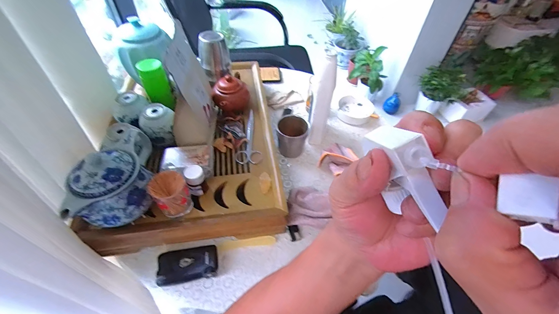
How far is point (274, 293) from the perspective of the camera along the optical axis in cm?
28.1

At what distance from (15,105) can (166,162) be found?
0.670 feet

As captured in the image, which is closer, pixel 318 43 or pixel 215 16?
pixel 215 16

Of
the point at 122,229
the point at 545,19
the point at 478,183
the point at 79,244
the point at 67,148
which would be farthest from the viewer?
the point at 545,19

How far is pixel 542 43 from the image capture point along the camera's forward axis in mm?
1722

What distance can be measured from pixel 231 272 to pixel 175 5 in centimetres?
107.3

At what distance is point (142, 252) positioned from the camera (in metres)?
0.43

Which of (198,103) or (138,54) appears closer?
(198,103)

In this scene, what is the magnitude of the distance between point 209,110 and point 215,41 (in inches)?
6.27

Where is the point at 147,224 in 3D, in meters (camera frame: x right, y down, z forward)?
(-0.200, 0.102, 0.396)

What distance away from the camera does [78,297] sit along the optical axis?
34.8 cm

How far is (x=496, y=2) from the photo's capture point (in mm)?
1483

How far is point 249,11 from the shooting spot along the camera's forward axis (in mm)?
2180

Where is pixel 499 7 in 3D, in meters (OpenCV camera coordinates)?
(1.266, -0.862, 1.500)

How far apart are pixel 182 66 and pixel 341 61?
5.722ft

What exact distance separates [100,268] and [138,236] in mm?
77

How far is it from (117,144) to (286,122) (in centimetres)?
30.9

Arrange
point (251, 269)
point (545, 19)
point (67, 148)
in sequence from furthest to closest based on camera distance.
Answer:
point (545, 19) → point (67, 148) → point (251, 269)

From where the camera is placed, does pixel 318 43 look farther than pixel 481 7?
Yes

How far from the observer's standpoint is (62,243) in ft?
1.03

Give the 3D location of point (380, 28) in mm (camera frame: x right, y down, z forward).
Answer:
(841, -1074, 2177)

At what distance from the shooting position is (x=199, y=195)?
1.416ft

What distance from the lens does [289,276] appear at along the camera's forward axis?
0.28 m
